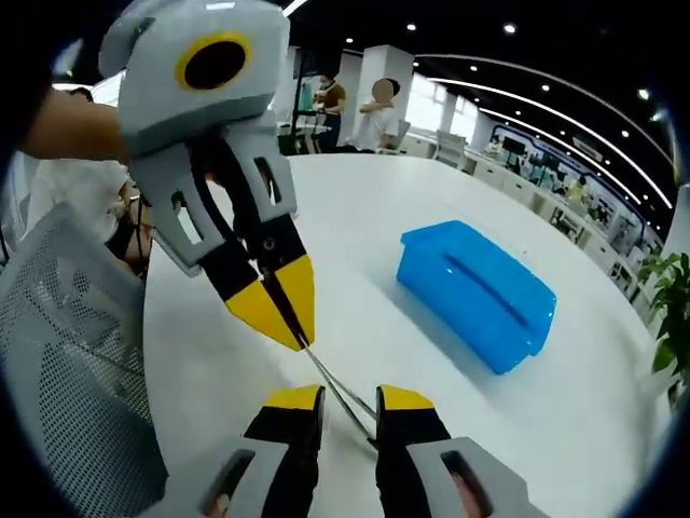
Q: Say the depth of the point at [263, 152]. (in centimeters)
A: 9.7 centimeters
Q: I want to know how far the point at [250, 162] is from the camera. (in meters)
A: 0.093 meters
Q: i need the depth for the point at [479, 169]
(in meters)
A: 2.156 meters
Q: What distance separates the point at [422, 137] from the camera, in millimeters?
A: 2626 millimeters
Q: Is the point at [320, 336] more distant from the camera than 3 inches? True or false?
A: true
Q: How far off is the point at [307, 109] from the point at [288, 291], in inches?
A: 78.2 inches
